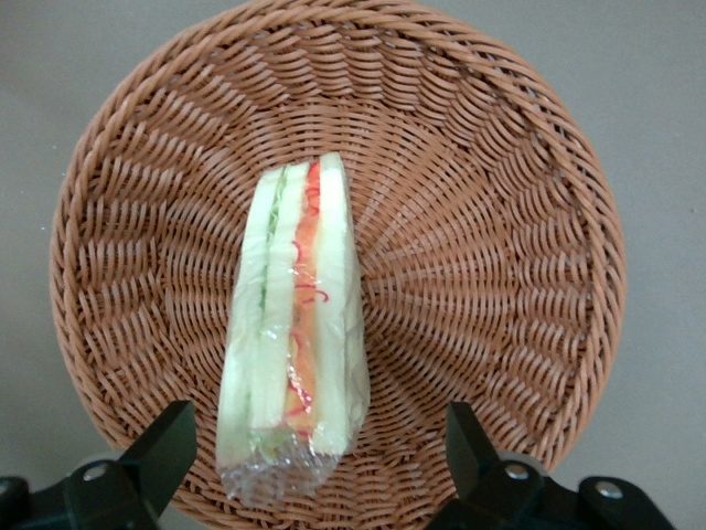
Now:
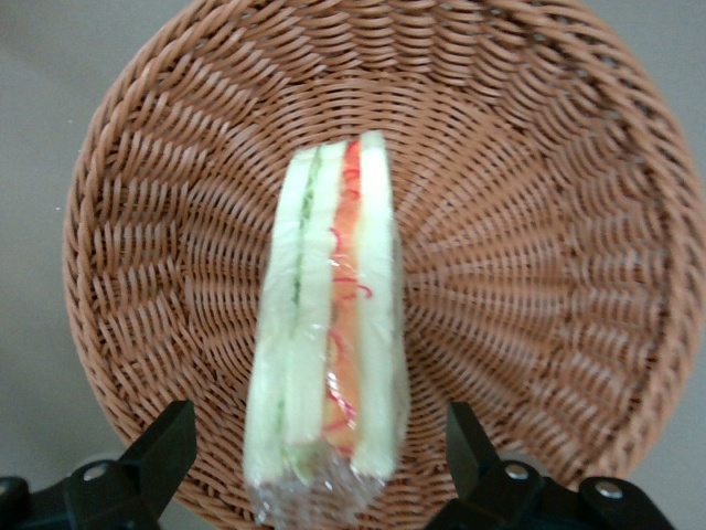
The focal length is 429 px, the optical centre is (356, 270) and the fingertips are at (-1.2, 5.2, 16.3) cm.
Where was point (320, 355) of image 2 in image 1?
[282, 352]
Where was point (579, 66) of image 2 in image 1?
[506, 96]
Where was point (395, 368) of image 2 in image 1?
[351, 362]
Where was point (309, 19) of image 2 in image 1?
[271, 55]
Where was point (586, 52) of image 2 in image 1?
[510, 84]
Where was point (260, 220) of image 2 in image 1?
[234, 234]
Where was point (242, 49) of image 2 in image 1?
[212, 82]
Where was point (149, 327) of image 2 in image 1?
[132, 336]
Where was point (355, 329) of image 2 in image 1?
[313, 328]
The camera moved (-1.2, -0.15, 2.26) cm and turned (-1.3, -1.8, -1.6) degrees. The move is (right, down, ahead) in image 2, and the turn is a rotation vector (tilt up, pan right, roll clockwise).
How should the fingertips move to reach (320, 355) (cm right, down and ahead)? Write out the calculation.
Same point in image 1: (282, 352)
Lens distortion: small
With the camera's turn undone = (282, 352) rotated by (1.3, 1.8, 1.6) degrees = (294, 340)
Parallax in x = 294 - 320 = -26 px
Pixels from centre = 294 - 356 = -62 px
Depth = (focal length * move right - pixels from centre * move ahead) / parallax = (429 * (-1.2) - (-62) * 2.26) / (-26) = (-514.8 - (-140.12)) / (-26) = -374.68 / (-26) = 14.4 cm
Right of the camera = (x - centre x) * depth / focal length = (320 - 356) * 14.4 / 429 = -1.2 cm
Down from the camera = (y - centre y) * depth / focal length = (355 - 270) * 14.4 / 429 = 2.9 cm
From the fingertips = (right, down, depth) - fingertips = (-1.2, 2.9, 14.4) - (-1.2, 5.2, 16.3) = (0.0, -2.3, -1.9) cm
Is that point where the fingertips would close? no
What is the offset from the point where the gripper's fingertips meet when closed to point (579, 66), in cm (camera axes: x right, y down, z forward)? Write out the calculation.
Same point in image 1: (506, 96)
Lens distortion: small
With the camera's turn undone = (506, 96) rotated by (1.3, 1.8, 1.6) degrees = (528, 87)
Parallax in x = 528 - 579 = -51 px
Pixels from centre = 528 - 356 = 172 px
Depth = (focal length * move right - pixels from centre * move ahead) / parallax = (429 * (-1.2) - 172 * 2.26) / (-51) = (-514.8 - 388.72) / (-51) = -903.52 / (-51) = 17.7 cm
Right of the camera = (x - centre x) * depth / focal length = (579 - 356) * 17.7 / 429 = 9.2 cm
Down from the camera = (y - centre y) * depth / focal length = (66 - 270) * 17.7 / 429 = -8.4 cm
From the fingertips = (right, down, depth) - fingertips = (9.2, -8.4, 17.7) - (-1.2, 5.2, 16.3) = (10.4, -13.6, 1.4) cm
Is that point where the fingertips would close? no
